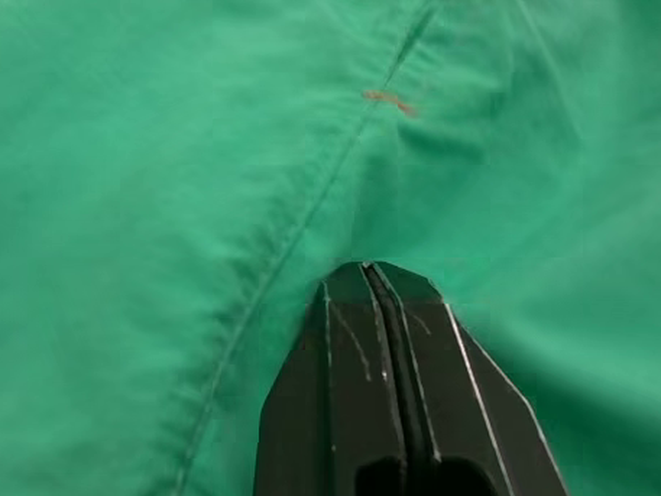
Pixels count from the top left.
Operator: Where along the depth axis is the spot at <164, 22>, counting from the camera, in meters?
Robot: 0.108m.
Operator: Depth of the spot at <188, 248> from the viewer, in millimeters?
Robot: 85mm.
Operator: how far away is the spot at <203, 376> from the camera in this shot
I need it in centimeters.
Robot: 7.6cm.
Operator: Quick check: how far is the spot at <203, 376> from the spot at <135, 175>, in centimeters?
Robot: 3.6cm.
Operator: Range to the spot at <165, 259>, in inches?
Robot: 3.3in.
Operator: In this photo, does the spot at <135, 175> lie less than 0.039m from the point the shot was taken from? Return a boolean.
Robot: False
